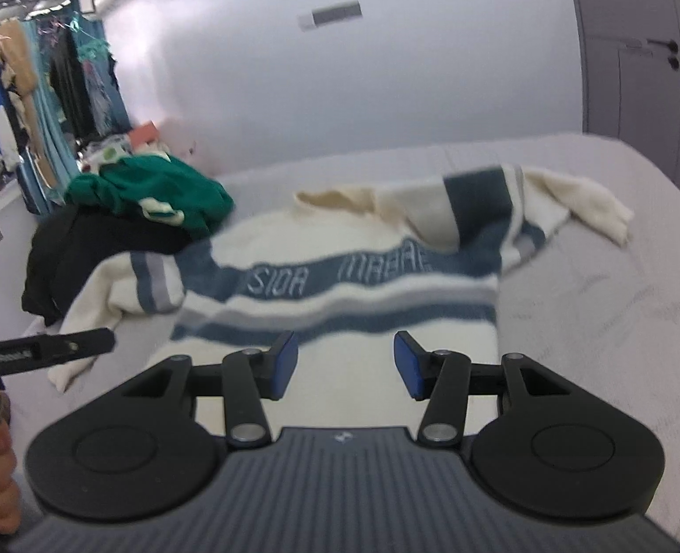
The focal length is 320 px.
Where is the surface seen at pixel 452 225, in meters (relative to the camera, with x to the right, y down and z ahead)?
(0.144, -0.065, 0.394)

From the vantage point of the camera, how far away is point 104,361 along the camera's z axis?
404 millimetres

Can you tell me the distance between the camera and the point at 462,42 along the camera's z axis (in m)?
1.253

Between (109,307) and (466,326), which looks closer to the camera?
(466,326)

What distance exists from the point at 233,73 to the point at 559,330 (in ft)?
6.274

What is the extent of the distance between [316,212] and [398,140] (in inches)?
51.59

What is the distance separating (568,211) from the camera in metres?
0.414

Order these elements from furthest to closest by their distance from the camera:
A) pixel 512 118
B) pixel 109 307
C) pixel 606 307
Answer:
1. pixel 512 118
2. pixel 109 307
3. pixel 606 307

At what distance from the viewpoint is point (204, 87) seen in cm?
156.0

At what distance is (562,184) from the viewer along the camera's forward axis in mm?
410

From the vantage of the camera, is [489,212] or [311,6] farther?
[311,6]

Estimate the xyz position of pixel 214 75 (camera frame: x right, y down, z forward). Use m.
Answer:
(-0.736, -1.159, 1.513)

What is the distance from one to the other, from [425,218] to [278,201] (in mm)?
397

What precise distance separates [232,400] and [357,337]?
0.907 feet

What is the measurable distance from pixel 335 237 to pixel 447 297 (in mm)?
217

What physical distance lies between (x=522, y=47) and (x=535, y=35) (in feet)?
0.385

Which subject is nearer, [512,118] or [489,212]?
[489,212]

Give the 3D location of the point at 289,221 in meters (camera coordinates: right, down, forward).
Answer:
(-0.090, -0.097, 0.566)

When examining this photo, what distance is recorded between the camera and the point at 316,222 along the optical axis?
1.776 ft

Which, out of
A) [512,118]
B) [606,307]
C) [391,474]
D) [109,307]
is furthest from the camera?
[512,118]

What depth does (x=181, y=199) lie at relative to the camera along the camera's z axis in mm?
549

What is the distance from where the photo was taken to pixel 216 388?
0.086 m

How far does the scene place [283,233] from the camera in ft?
1.786
